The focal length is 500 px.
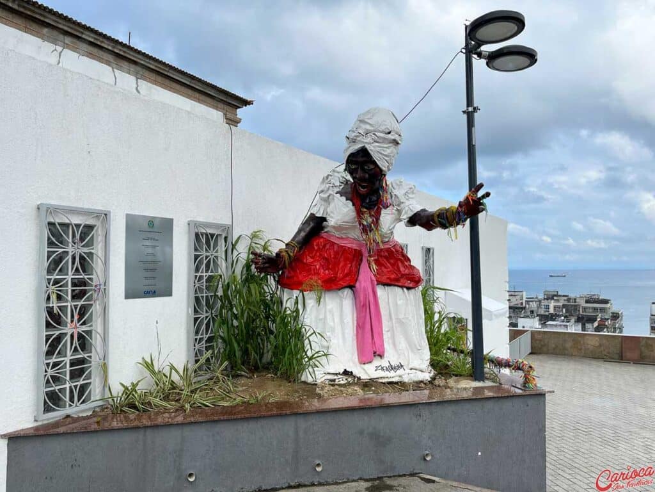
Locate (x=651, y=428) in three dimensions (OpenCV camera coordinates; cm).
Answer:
(363, 204, 564)

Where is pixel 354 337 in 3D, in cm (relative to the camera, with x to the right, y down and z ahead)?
(21, 72, 399)

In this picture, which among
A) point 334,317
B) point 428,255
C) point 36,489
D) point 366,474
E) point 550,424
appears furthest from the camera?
point 428,255

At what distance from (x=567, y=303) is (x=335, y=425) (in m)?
32.7

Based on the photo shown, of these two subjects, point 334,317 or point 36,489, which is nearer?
point 36,489

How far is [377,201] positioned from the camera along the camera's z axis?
4.02m

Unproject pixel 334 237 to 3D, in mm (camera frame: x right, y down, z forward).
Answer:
(56, -67, 4188)

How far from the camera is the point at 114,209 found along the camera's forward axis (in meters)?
3.26

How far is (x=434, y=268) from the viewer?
9.10 m

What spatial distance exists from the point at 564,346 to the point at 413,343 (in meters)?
8.81

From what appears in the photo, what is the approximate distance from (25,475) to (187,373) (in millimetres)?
1116

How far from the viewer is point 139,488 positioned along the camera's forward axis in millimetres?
2895

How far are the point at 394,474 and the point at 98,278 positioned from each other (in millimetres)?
2333

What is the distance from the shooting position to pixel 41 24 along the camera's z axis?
27.5 feet

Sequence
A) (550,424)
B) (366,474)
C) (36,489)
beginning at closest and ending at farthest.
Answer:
(36,489) → (366,474) → (550,424)

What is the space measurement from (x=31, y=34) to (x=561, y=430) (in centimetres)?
969

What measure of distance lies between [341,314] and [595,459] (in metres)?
2.78

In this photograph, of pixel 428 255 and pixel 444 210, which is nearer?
pixel 444 210

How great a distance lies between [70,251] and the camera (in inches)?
117

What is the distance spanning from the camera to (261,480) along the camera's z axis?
3111 mm

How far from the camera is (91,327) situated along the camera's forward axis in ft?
10.3

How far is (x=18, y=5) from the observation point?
7.97 m
